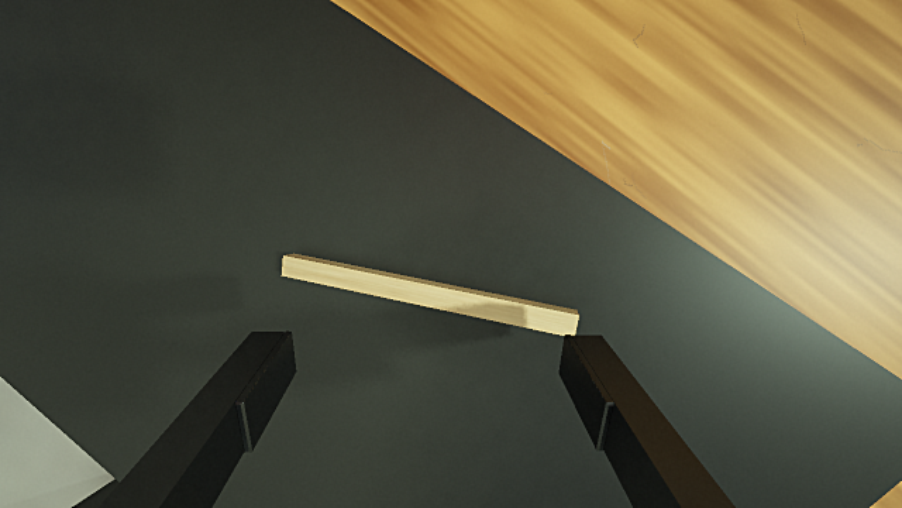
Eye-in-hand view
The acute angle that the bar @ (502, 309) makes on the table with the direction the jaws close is 7°.
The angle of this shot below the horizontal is 76°.
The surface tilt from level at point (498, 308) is 1°.
